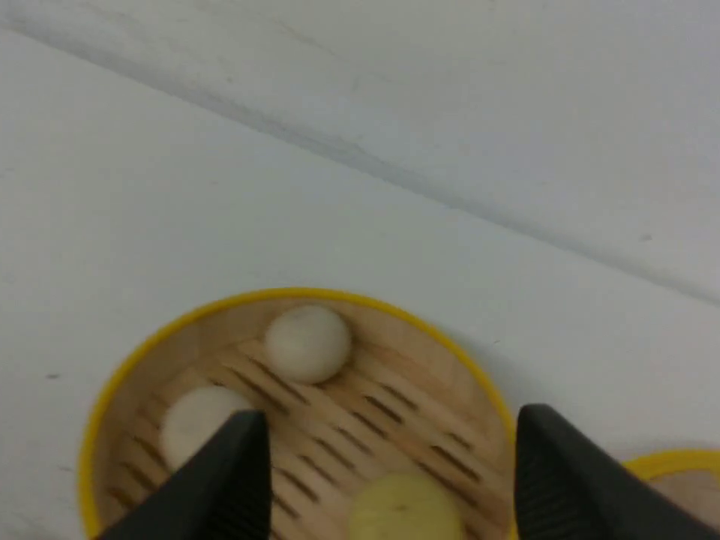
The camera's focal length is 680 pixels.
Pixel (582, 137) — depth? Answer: 522 mm
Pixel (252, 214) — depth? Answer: 593 mm
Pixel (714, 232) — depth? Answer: 508 mm
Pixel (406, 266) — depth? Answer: 552 mm
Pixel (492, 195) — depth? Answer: 602 mm
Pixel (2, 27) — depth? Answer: 848 mm
